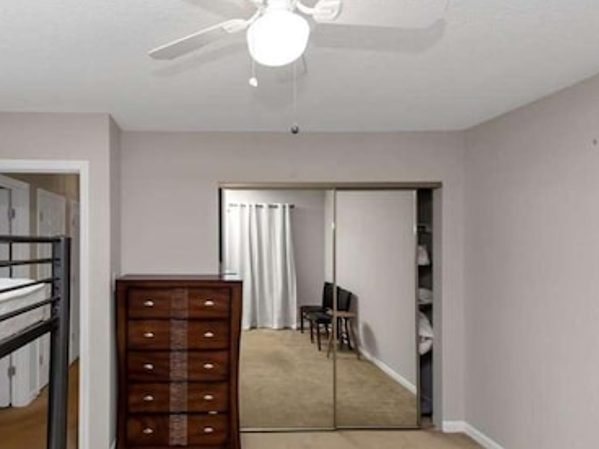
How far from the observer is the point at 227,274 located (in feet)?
11.6

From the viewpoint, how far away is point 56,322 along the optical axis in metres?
1.70

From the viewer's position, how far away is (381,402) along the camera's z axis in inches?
146

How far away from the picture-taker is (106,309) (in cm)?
292

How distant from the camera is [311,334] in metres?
3.68

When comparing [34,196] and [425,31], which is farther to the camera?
[34,196]

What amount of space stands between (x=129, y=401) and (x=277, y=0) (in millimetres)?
2657

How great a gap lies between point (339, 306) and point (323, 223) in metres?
0.66

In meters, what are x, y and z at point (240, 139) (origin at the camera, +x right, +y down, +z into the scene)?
(-0.48, -0.66, 3.60)

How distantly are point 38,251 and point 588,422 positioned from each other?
13.9ft

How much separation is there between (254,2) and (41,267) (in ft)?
11.8

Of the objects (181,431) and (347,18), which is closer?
(347,18)

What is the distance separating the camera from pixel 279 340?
366cm

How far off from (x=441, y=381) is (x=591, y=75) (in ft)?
7.47

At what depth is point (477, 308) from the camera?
3.63 metres

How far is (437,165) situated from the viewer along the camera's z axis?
3.83 m

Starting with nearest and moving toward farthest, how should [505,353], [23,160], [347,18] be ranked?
[347,18] < [23,160] < [505,353]

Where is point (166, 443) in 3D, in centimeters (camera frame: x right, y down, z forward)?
(-88, 145, 295)

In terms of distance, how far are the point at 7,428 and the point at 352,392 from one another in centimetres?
265

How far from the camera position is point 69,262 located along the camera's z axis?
1764mm

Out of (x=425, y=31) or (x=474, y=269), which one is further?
(x=474, y=269)

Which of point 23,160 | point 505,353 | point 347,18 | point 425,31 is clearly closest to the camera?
point 347,18

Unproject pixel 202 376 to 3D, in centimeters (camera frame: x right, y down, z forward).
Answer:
(-66, 102, 303)
